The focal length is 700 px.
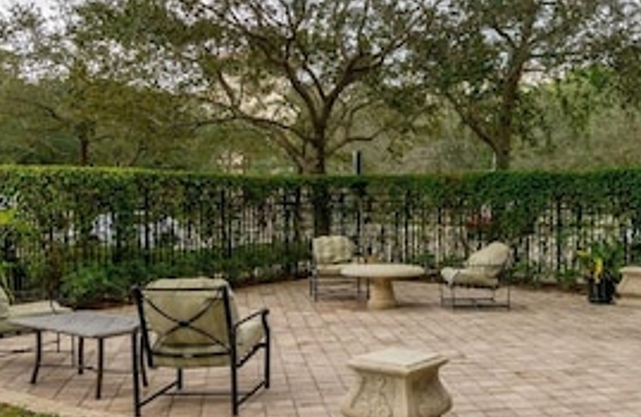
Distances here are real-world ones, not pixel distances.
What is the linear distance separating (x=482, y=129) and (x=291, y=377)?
932 centimetres

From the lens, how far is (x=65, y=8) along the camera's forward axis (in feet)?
53.2

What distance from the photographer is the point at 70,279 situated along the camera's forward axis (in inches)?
381

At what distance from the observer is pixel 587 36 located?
12.3 meters

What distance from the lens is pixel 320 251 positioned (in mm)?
11124

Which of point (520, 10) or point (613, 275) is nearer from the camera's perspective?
point (613, 275)

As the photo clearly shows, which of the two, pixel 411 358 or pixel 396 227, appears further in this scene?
pixel 396 227

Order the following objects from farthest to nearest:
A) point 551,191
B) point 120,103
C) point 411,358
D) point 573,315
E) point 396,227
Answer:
point 120,103
point 396,227
point 551,191
point 573,315
point 411,358

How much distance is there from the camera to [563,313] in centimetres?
884

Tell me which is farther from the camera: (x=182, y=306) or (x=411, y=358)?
(x=182, y=306)

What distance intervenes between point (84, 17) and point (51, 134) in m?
8.37

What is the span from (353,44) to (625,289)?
6853 millimetres

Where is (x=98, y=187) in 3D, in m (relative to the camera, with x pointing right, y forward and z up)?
(-2.80, 10.13, 0.29)

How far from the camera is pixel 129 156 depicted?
2167 centimetres

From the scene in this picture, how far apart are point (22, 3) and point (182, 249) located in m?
11.9

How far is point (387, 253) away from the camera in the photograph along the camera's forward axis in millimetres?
12975

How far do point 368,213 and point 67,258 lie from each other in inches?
207

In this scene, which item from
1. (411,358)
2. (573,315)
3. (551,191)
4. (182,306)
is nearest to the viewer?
(411,358)

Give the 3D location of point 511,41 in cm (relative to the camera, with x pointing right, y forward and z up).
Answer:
(363, 1274, 317)

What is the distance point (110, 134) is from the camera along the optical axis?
20.1 meters

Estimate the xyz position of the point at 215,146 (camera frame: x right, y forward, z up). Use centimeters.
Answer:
(-286, 2168, 183)

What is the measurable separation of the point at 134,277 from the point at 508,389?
6446mm

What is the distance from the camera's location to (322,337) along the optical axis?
7884 mm
